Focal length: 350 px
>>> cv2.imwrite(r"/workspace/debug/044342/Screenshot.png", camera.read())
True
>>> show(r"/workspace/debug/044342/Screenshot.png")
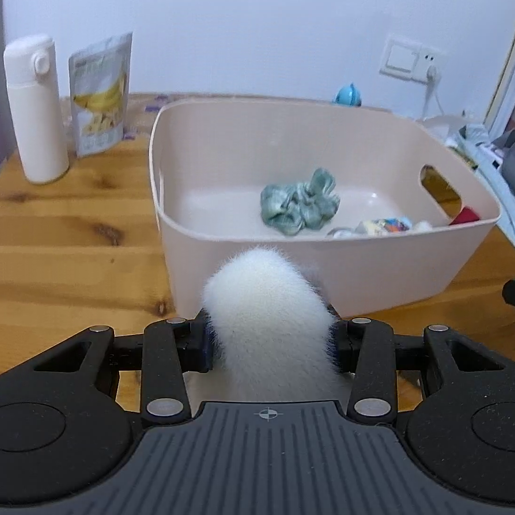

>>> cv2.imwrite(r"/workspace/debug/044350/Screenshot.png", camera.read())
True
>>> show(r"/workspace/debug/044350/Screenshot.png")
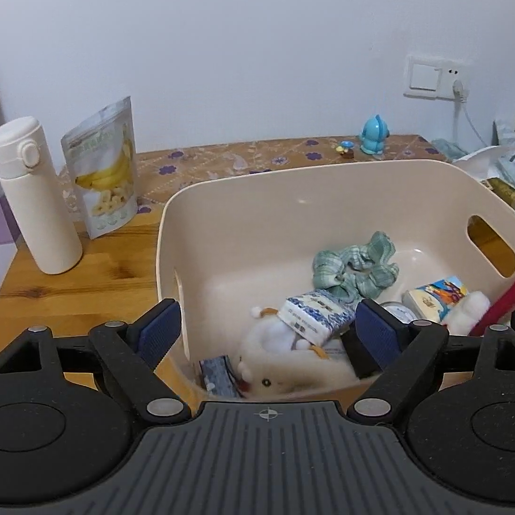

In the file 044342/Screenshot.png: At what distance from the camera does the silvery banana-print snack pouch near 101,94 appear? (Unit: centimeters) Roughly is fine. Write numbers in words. Forty-one centimetres.
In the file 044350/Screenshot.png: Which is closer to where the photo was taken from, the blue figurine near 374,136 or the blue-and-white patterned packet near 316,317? The blue-and-white patterned packet.
